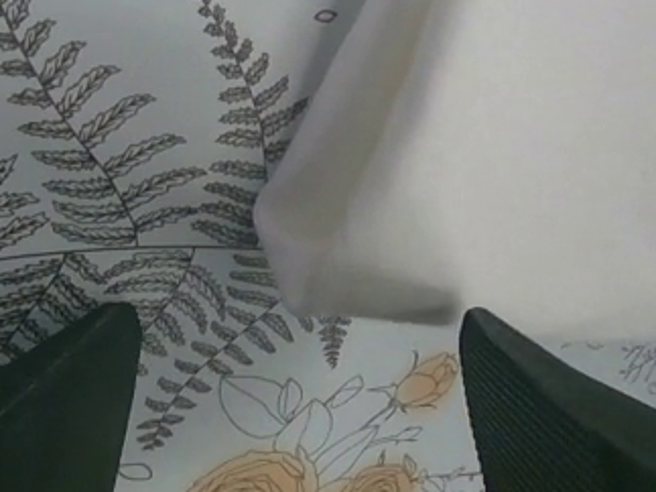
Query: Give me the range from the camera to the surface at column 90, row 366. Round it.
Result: 12 cm
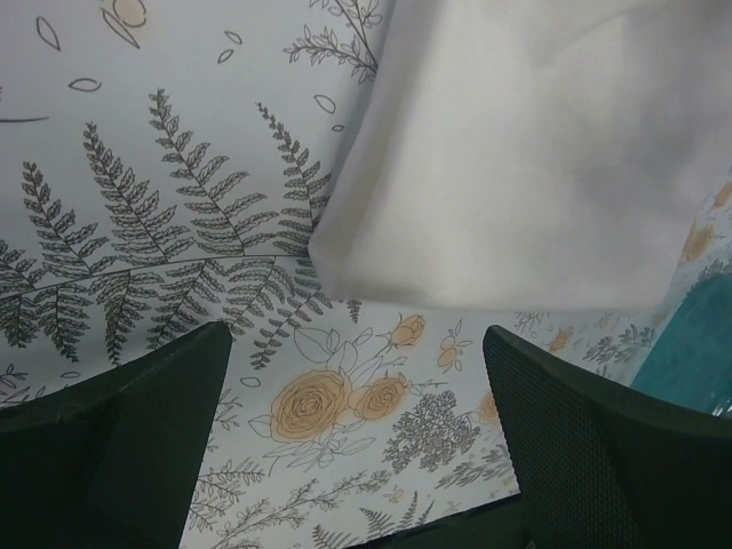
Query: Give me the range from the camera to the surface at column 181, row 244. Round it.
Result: 14 cm
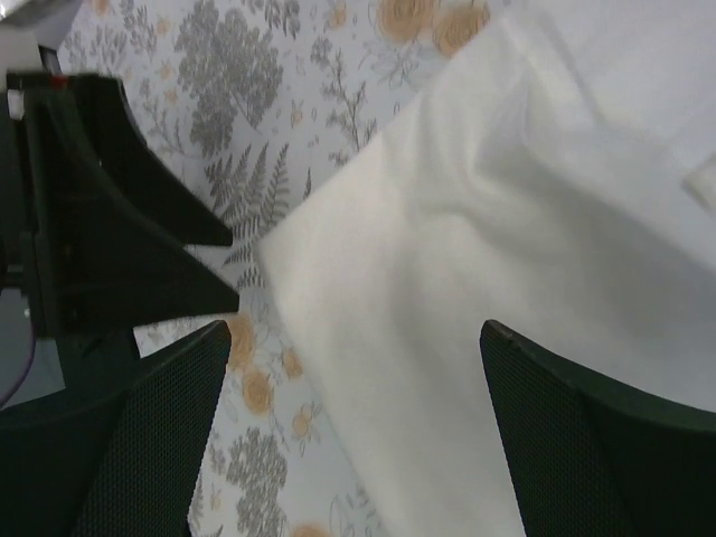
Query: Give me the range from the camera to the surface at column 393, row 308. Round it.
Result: 24 cm
